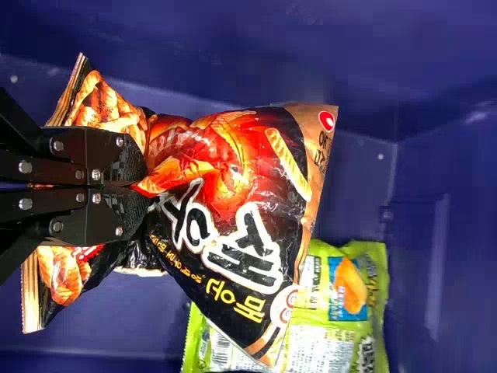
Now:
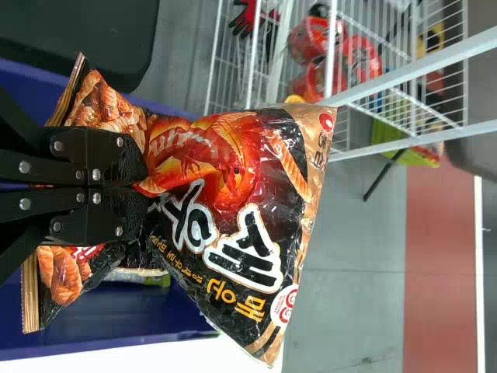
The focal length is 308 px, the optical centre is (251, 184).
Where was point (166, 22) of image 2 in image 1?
out of view
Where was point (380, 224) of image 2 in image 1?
out of view
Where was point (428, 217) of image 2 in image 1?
out of view
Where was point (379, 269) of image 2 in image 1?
out of view
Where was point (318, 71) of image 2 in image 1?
out of view
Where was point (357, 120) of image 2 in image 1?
out of view
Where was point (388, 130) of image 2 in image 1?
out of view
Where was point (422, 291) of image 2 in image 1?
out of view
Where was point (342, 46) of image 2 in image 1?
out of view
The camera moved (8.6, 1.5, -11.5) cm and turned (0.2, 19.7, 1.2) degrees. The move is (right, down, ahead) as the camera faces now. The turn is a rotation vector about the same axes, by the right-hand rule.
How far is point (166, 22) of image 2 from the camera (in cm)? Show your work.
Match in image 1: out of view, so can't triangulate
Estimated depth: about 30.2 cm
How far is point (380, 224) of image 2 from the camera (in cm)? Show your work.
Match in image 1: out of view, so can't triangulate
Estimated depth: about 44.8 cm
